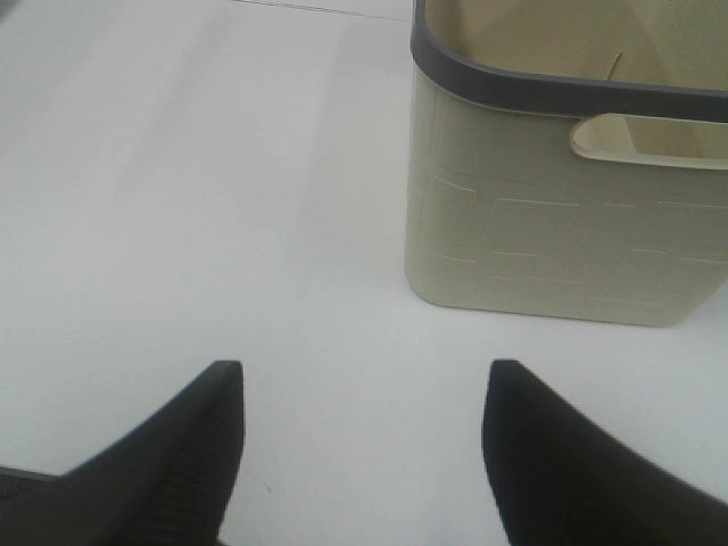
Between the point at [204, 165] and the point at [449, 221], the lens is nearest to the point at [449, 221].
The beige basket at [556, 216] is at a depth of 31.9 cm.
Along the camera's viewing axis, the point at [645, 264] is 34.7 cm out.
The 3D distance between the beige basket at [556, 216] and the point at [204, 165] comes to 31.5 cm.
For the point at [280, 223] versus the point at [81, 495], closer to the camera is the point at [81, 495].
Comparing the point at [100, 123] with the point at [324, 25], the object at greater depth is the point at [324, 25].
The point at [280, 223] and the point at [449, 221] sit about 17.9 cm from each other.
